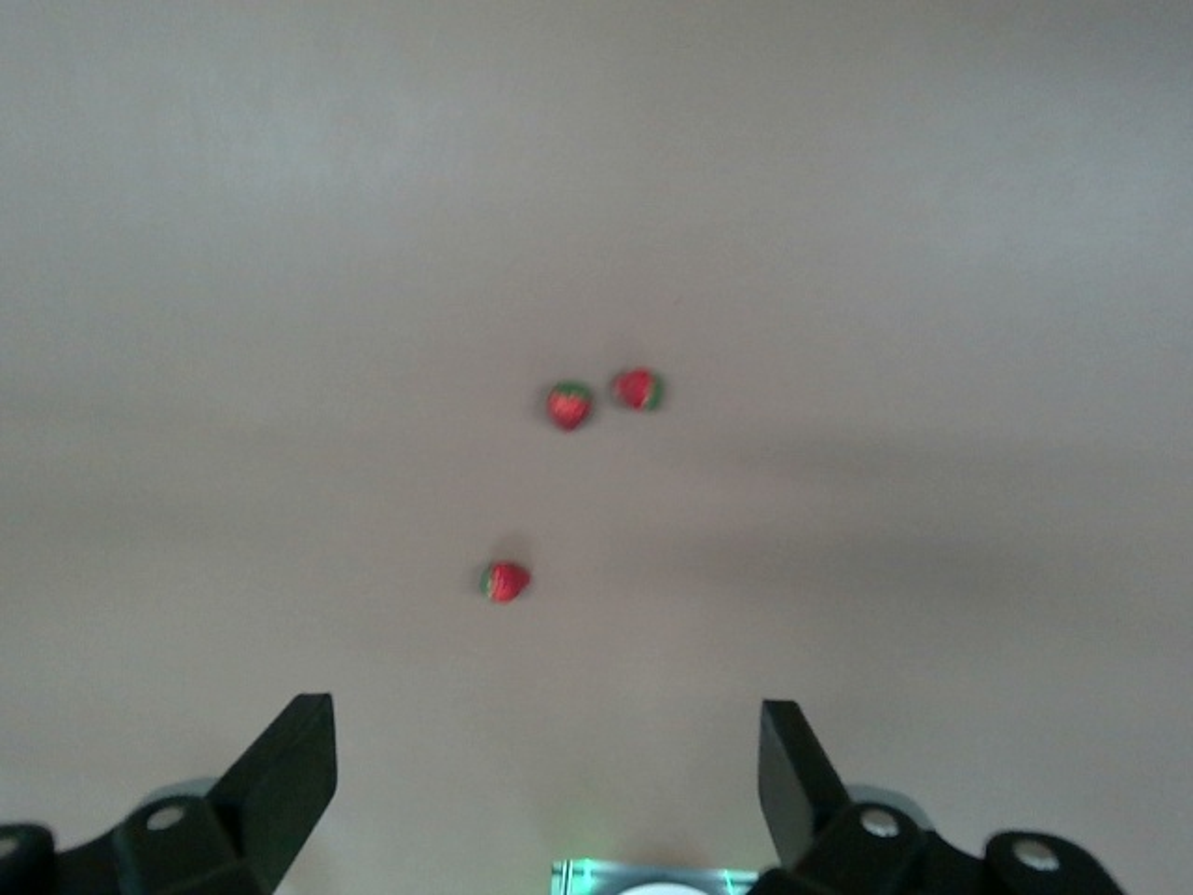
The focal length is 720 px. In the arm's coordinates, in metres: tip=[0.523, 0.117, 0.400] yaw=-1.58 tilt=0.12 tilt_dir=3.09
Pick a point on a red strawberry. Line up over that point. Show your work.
Red strawberry: at (569, 401)
Spot straight below the gripper: (583, 412)
Error right in the picture ≈ -0.010 m
Error up in the picture ≈ 0.009 m
Picture right, in the arm's axes = (cos(yaw), sin(yaw)) = (cos(-1.58), sin(-1.58)) = (-0.009, -1.000)
Picture up, in the arm's axes = (-sin(yaw), cos(yaw)) = (1.000, -0.009)
Move = error right · picture right + error up · picture up = -0.010 · (-0.009, -1.000) + 0.009 · (1.000, -0.009) = (0.009, 0.010) m
Goal = tip + move = (0.523, 0.117) + (0.009, 0.010) = (0.532, 0.127) m
Length of the move = √(0.009² + 0.010²) = 0.013 m
Lined up before the move (within 0.02 m)? 0.013 < 0.02, so yes
